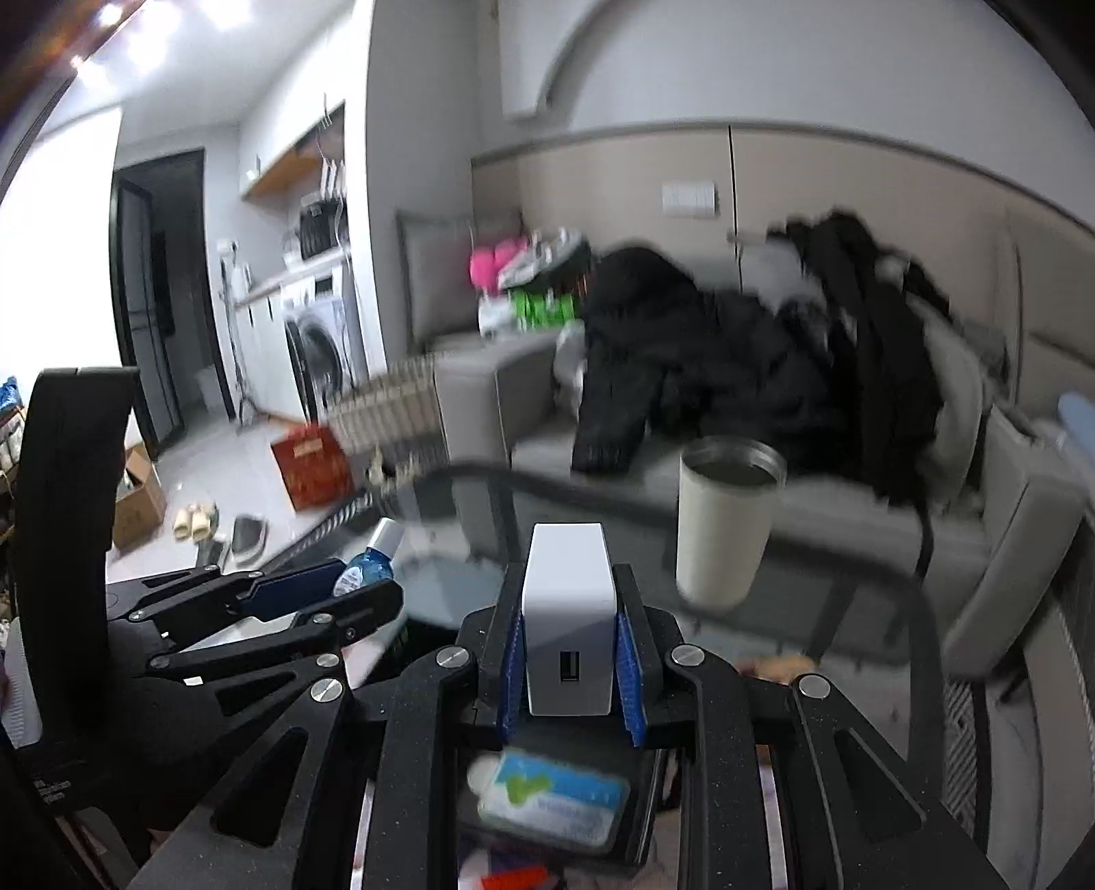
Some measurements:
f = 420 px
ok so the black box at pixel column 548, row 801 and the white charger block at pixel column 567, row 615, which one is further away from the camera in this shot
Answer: black box
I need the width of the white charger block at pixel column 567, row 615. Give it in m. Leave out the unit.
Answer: 0.023
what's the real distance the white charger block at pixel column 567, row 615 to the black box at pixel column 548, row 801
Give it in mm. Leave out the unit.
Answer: 171
